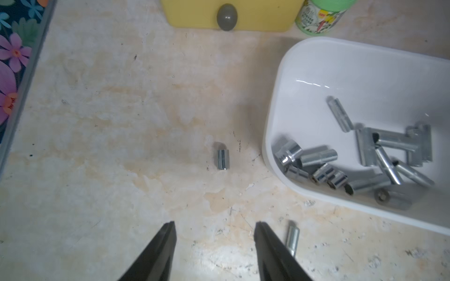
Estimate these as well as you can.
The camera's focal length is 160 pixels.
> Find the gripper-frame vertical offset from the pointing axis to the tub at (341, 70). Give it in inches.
2.8 inches up
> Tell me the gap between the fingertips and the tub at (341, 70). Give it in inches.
approx. 9.4 inches
